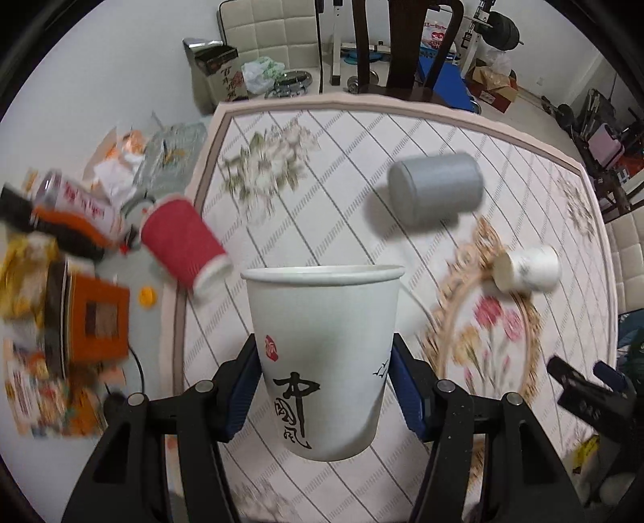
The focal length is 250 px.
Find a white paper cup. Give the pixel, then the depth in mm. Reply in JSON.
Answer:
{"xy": [324, 358], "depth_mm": 83}

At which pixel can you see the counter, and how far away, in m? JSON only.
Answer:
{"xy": [342, 169], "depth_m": 0.333}

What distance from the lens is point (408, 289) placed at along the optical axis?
0.29 meters

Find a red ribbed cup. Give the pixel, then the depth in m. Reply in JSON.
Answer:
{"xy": [181, 241], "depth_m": 0.243}

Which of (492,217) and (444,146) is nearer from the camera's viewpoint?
(492,217)

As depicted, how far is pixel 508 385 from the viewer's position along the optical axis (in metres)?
0.26

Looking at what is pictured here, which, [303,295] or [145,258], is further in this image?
[145,258]

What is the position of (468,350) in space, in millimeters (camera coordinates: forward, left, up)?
(272, -189, -101)

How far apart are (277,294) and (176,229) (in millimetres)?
227

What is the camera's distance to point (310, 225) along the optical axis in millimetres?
316

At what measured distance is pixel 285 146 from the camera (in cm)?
34.7

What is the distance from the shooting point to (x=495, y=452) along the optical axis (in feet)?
0.16

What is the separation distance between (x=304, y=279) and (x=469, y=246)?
1.014 ft

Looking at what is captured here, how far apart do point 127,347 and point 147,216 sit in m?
0.22

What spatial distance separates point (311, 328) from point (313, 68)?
3.841 ft

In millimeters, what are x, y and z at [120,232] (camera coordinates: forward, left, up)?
(309, 343, 69)

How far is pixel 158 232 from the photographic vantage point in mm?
237

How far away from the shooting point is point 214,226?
1.057 feet

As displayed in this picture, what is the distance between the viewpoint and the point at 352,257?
0.30 meters

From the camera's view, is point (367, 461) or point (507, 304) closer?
point (367, 461)
